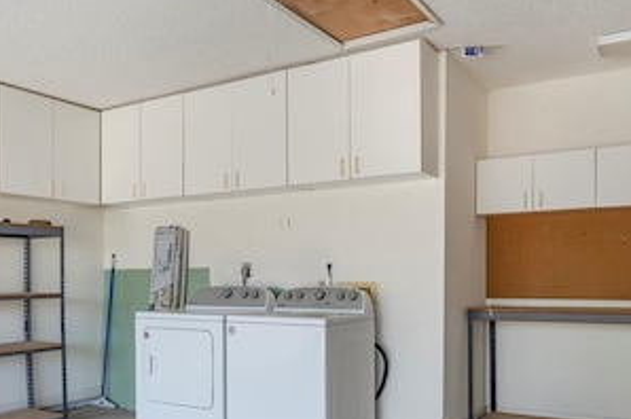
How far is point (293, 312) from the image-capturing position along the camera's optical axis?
4.09 meters

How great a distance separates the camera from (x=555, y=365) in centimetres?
459

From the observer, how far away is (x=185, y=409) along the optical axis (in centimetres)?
391

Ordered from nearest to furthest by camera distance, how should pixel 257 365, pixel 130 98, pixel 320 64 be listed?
pixel 257 365 < pixel 320 64 < pixel 130 98

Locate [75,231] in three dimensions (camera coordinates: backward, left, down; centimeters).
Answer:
(-541, 221, 21)

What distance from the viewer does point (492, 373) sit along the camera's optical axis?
188 inches

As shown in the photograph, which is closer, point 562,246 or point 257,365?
point 257,365

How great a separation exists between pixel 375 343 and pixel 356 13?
2.11 m

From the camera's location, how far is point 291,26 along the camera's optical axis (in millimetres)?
3807

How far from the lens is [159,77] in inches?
182

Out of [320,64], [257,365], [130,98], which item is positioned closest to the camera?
[257,365]

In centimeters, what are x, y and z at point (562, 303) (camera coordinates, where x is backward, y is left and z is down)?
(-461, -180, 72)

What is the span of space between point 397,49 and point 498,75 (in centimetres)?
105

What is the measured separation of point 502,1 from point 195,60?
6.47 feet

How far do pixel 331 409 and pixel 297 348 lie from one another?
0.42 m

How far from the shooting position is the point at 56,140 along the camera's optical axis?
5024 millimetres

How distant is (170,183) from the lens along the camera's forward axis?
494 centimetres

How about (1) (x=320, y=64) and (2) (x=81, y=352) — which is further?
(2) (x=81, y=352)

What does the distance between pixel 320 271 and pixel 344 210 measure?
1.58 feet

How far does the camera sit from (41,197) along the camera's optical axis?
4905 millimetres

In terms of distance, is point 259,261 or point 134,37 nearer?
point 134,37

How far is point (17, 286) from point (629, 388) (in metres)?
4.74

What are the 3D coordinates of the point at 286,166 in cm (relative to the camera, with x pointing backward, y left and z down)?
(-438, 22, -29)
